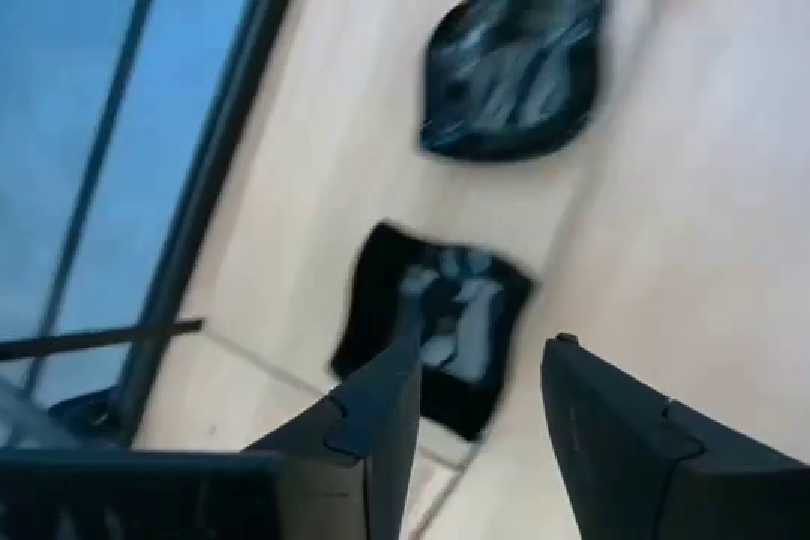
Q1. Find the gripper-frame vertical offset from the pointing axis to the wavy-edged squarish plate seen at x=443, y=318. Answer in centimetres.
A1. 6.3 down

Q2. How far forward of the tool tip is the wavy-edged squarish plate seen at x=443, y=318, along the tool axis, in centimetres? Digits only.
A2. 15.7

